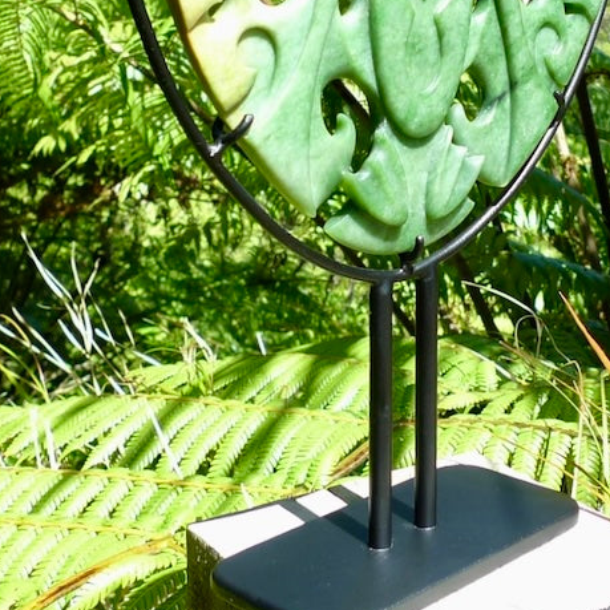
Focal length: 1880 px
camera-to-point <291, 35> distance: 37 in
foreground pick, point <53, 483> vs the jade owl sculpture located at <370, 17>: the jade owl sculpture located at <370, 17>
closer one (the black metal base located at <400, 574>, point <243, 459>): the black metal base located at <400, 574>
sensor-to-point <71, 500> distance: 51 in
